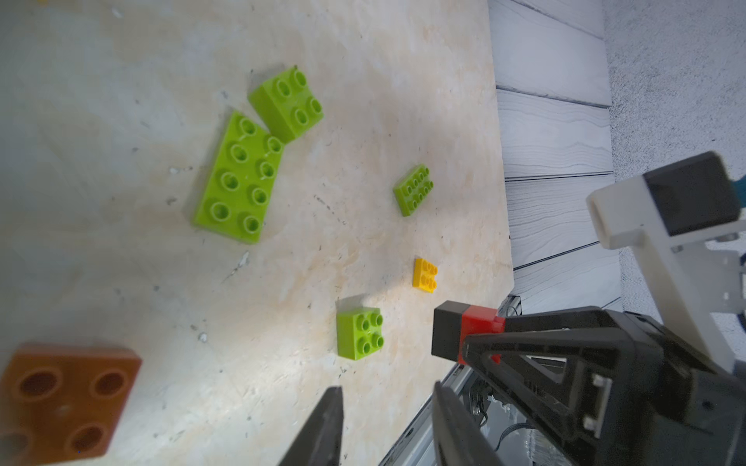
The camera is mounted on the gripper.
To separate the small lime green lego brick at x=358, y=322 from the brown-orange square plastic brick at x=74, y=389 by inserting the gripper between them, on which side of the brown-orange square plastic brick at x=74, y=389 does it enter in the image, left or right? Right.
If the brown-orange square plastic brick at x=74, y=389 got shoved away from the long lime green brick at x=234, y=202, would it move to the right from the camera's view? No.
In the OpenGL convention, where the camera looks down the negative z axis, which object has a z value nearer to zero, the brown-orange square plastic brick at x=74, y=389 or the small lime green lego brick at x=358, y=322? The brown-orange square plastic brick.
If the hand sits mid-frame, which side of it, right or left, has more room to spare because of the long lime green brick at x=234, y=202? Right.
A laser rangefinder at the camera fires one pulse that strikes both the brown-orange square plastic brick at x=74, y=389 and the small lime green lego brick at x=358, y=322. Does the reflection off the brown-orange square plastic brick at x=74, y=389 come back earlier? Yes.
